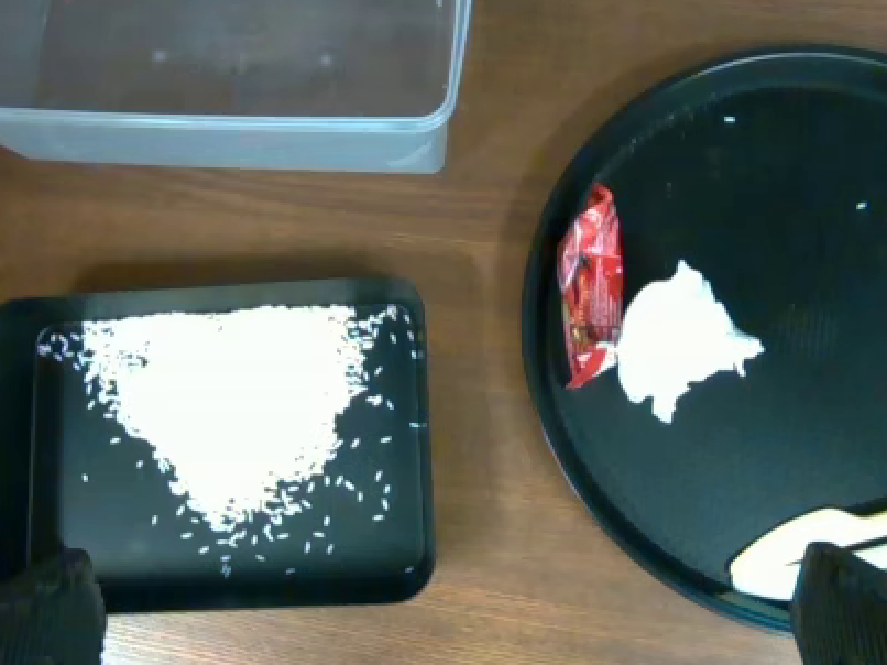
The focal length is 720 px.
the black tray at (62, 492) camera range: 443 mm
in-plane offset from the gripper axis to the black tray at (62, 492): Left by 244 mm, down by 213 mm
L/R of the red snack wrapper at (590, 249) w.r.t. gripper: Right
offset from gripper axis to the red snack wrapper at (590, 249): Right by 81 mm, down by 70 mm
